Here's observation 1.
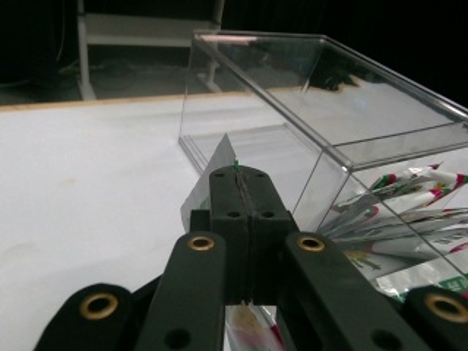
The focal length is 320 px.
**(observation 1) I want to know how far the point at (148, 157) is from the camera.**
30.2 cm

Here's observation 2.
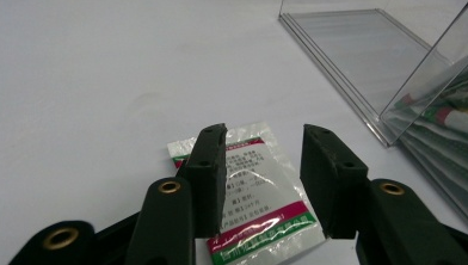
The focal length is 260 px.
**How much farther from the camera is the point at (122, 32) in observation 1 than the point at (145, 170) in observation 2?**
138.9 cm

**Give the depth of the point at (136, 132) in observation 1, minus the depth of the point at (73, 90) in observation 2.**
14.0 cm

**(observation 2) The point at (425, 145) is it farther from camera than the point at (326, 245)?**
yes

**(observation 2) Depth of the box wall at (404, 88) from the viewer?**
16.2 cm

